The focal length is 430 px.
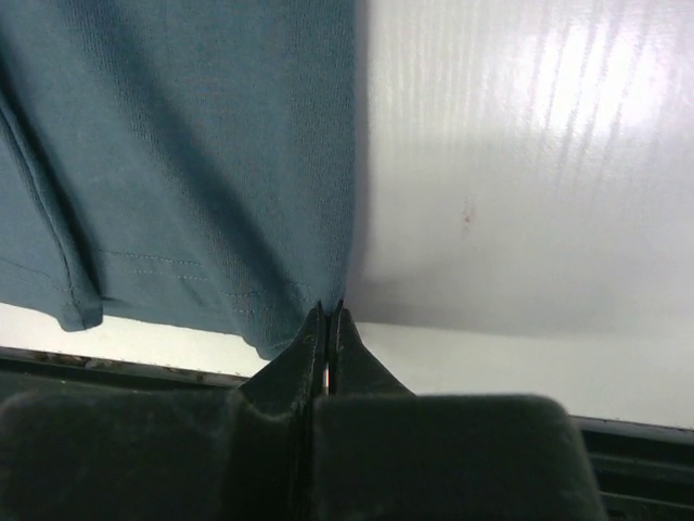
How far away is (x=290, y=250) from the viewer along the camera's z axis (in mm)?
135

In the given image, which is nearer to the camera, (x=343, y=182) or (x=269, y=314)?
(x=343, y=182)

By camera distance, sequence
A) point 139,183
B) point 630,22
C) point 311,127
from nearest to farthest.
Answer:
point 630,22, point 311,127, point 139,183

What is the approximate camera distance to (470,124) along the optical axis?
0.104 metres

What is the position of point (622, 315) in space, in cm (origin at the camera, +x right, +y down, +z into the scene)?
(8.3, 1.6, 12.9)

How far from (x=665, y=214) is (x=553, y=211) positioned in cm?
2.7

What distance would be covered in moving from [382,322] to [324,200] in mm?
53

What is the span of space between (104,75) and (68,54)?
11 millimetres

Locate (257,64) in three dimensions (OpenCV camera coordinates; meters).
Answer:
(-0.022, -0.048, 0.103)

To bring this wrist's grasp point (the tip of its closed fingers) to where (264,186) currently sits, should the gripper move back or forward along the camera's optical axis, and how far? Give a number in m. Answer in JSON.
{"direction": "back", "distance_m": 0.025}

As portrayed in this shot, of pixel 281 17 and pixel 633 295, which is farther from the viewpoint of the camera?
pixel 633 295

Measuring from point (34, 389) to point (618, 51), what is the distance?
0.291 m

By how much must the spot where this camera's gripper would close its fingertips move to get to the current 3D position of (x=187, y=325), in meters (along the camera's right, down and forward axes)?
(-0.059, 0.005, 0.021)

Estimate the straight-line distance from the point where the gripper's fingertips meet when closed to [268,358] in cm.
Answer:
3.1

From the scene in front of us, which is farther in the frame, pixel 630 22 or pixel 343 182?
pixel 343 182

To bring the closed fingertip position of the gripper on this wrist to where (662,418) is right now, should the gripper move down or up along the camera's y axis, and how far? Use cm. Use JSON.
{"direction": "down", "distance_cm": 3.6}

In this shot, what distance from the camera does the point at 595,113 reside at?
9.7 cm

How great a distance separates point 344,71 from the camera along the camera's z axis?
3.96 inches

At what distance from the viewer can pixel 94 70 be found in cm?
10.8

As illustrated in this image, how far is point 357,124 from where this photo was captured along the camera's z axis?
110 millimetres

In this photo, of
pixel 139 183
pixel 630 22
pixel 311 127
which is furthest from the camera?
pixel 139 183

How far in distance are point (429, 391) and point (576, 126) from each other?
11.0cm

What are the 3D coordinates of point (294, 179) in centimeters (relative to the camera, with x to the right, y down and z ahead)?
(-1.5, -2.3, 11.8)

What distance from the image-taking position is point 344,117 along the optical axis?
0.350 feet

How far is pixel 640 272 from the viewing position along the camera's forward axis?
119mm

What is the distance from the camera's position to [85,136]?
0.411ft

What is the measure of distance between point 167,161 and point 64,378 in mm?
166
